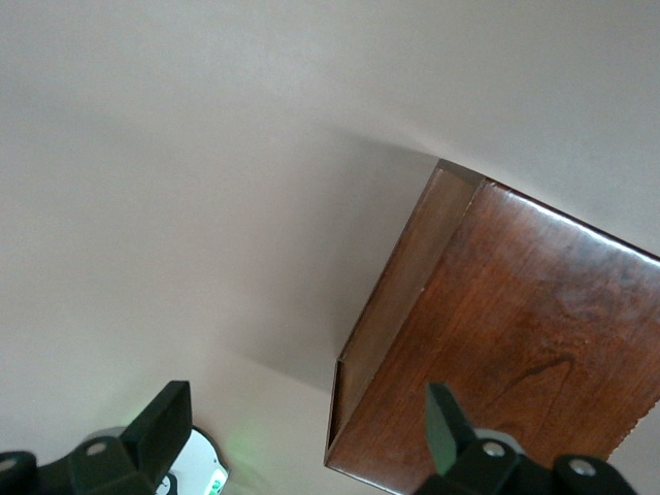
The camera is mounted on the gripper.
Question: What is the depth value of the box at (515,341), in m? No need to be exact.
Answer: 0.37 meters

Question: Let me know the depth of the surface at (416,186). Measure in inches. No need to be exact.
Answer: 22 inches

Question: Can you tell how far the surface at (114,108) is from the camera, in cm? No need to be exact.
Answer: 55 centimeters

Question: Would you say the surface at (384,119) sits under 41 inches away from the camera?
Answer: yes

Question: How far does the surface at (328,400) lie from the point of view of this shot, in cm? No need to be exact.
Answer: 66 centimeters

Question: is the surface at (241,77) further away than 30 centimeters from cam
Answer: yes

